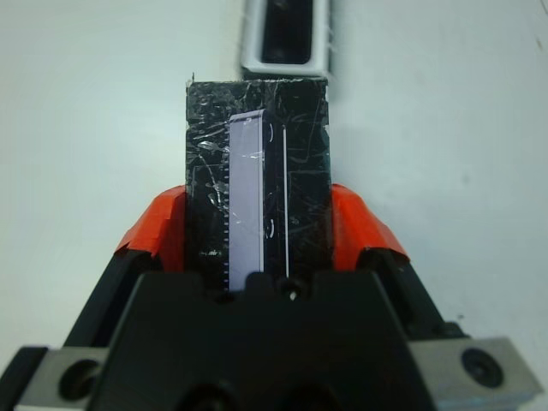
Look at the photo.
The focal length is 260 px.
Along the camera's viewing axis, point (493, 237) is 0.125 m out.
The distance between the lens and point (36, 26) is 0.179 m.
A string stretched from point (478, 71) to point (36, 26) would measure 0.296 m.
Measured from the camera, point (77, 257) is 0.139 m away.
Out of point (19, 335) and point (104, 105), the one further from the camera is point (104, 105).
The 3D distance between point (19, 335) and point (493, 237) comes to 0.245 m.
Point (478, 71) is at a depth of 0.147 m.
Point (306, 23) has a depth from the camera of 0.144 m.
